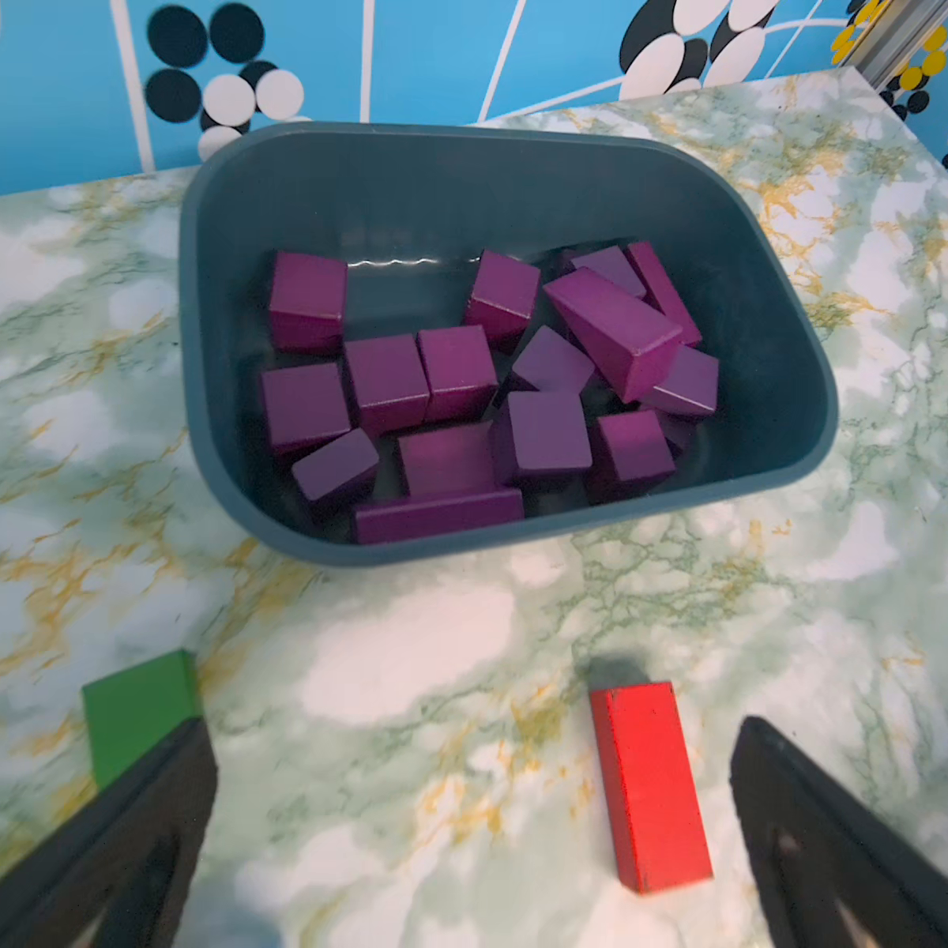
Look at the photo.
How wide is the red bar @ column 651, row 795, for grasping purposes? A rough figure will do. 33 mm
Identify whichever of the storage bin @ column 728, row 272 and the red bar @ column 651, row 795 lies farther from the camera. the storage bin
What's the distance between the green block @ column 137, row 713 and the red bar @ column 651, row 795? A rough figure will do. 175 mm
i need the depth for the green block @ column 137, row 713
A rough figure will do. 164 mm
